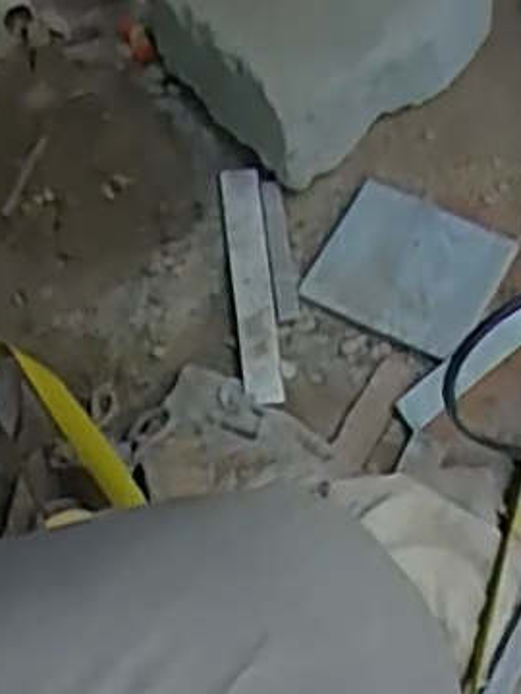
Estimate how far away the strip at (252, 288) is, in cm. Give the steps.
Edges: (237, 170), (267, 406)
True size ≈ 15.8 cm
Size in pixels = sqrt((267 - 237)^2 + (406 - 170)^2) = 238 px
Focal length ≈ 1200 px
Distance = focal length * true size / size in pixels = 1200 * 15.8 / 238 = 79.7 cm
